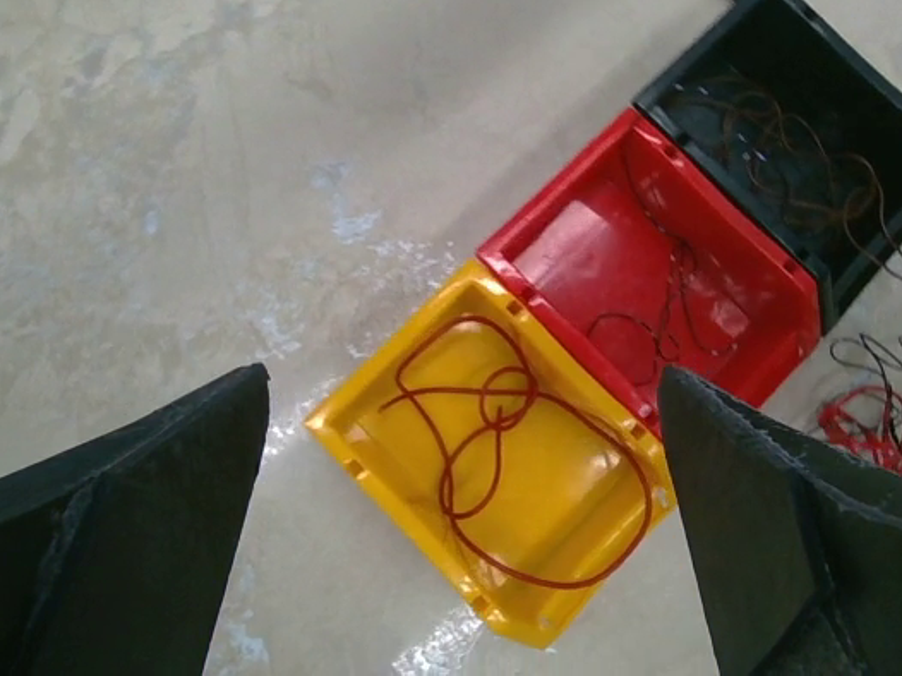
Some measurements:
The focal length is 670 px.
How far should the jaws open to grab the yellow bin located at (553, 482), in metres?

About 0.117 metres.

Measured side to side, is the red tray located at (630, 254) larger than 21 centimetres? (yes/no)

No

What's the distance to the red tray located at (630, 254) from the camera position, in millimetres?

Estimated at 429 millimetres.

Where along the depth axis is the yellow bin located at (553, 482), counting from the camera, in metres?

Approximately 0.402 metres.

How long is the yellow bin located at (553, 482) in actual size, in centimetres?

17.3 centimetres or so.

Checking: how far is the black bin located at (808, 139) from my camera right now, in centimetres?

It's 44.7 centimetres away.

